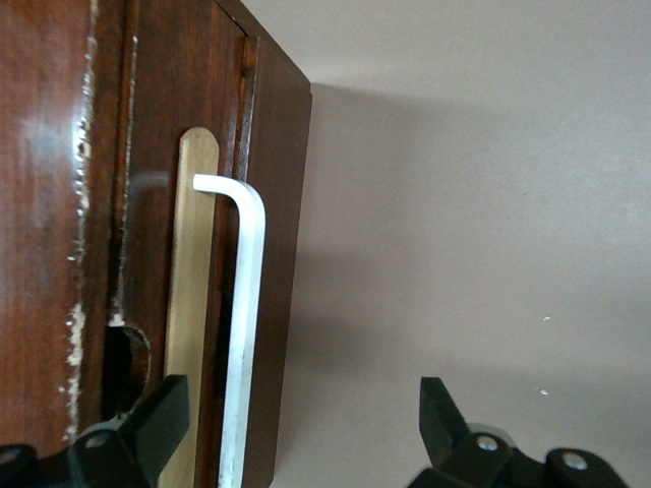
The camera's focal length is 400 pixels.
The estimated depth of the spot at x=498, y=310 from the camera is 0.29m.
Between the spot at x=74, y=55 and the spot at x=421, y=102, the one that lies farther from the camera is the spot at x=421, y=102.
From where the picture was taken, the spot at x=292, y=285 is about 0.33m away.
As the crow flies, the spot at x=421, y=102 to the spot at x=292, y=285 is 0.18m.
Depth-wise, of the spot at x=188, y=417 and the spot at x=287, y=295, the nearer is the spot at x=188, y=417.
In the real scene, the spot at x=403, y=256 and the spot at x=188, y=417 are separated by 0.20m, point to point.
The z-distance from the camera to the spot at x=403, y=256 is 0.31m.
